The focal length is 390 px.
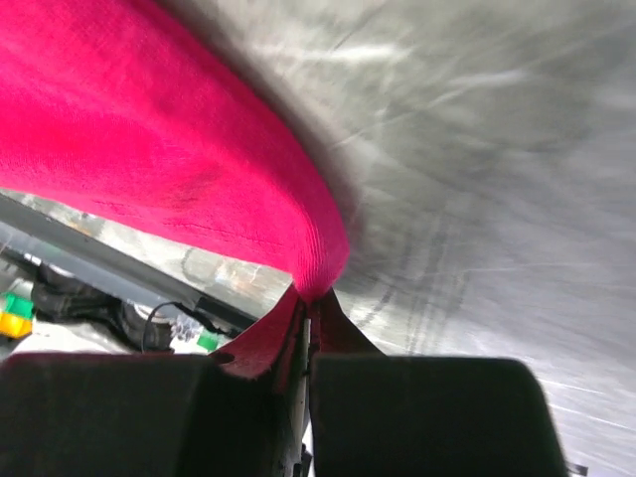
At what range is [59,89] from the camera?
3.14 inches

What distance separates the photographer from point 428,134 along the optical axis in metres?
0.062

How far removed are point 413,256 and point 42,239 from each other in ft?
1.249

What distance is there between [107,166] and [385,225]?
73 millimetres

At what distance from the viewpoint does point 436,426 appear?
0.098 feet

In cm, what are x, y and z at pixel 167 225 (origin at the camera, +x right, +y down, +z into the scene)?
(-5.5, -0.4, 13.4)

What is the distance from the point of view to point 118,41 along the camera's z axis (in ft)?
0.207

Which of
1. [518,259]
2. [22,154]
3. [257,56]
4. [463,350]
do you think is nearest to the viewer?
[257,56]

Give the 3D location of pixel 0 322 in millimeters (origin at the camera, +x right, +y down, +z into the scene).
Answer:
(-881, 233, 1046)

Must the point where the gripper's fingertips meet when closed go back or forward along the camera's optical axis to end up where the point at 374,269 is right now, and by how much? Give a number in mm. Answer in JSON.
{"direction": "back", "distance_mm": 29}

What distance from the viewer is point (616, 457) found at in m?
0.234

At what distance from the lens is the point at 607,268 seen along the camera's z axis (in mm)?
74

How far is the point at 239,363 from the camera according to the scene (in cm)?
7.0

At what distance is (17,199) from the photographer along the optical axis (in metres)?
0.254

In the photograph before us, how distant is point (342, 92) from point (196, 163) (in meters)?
0.044

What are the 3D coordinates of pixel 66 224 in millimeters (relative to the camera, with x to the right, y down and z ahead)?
(-180, -9, 268)

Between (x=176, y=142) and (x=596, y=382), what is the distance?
0.151 m

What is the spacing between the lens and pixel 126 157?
96mm

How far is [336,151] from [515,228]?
3.7 cm

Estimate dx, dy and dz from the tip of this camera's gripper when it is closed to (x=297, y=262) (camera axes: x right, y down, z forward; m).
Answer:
(-0.003, -0.011, -0.040)

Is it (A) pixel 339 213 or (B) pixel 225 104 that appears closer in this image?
(B) pixel 225 104

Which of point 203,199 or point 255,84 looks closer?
point 255,84

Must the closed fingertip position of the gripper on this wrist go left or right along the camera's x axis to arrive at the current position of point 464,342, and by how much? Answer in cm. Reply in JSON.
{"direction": "right", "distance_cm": 5.9}

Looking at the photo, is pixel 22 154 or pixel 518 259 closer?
pixel 518 259

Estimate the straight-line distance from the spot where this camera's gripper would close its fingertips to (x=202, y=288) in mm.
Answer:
154

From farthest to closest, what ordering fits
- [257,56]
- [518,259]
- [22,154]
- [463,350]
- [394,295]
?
1. [463,350]
2. [394,295]
3. [22,154]
4. [518,259]
5. [257,56]

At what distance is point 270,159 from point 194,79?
19 millimetres
